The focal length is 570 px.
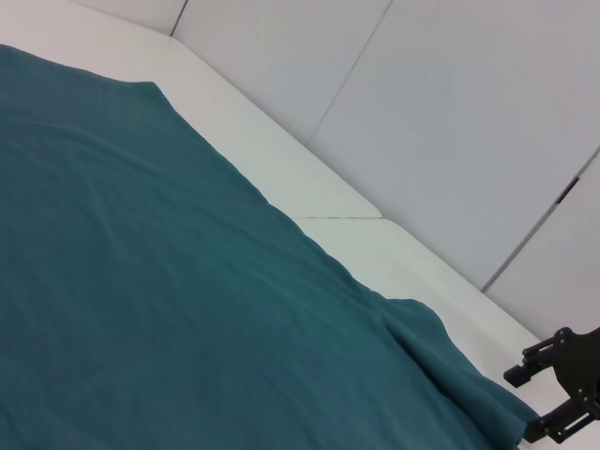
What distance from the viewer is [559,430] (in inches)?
18.58

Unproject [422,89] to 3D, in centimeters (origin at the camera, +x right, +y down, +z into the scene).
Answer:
(19.1, -20.7, 85.3)

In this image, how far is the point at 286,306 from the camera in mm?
488

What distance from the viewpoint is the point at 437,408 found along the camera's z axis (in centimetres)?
47.4

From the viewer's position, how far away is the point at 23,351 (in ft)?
0.998

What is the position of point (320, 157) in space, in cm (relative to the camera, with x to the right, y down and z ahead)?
(4.5, -12.2, 97.1)

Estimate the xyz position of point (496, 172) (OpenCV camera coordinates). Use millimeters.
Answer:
(280, -78, 796)

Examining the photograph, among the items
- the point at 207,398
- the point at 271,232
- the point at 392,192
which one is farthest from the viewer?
the point at 392,192

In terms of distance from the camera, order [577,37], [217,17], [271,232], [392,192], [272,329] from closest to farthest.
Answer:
[272,329], [271,232], [577,37], [392,192], [217,17]

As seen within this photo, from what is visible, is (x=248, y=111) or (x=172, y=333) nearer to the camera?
(x=172, y=333)

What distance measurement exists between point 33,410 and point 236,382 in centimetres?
13.1

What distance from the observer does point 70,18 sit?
0.861 metres

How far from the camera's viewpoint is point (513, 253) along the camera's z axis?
78.9 cm

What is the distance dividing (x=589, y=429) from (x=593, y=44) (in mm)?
462

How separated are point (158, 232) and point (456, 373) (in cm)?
28.4

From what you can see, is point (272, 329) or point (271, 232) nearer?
point (272, 329)

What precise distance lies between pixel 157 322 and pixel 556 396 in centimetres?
47.7

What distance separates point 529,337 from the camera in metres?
0.756

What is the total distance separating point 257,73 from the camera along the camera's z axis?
1037 millimetres

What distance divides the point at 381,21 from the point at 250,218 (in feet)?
1.501

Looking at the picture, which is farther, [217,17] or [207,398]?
[217,17]

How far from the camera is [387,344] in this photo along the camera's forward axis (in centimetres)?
52.3

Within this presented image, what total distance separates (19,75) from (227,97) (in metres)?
0.420
